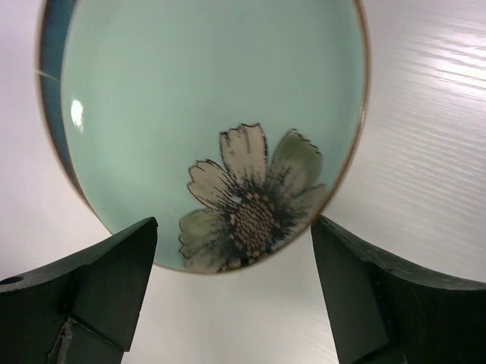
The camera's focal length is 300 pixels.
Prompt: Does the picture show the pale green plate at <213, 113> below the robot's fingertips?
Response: no

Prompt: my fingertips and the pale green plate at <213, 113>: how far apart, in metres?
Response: 0.070

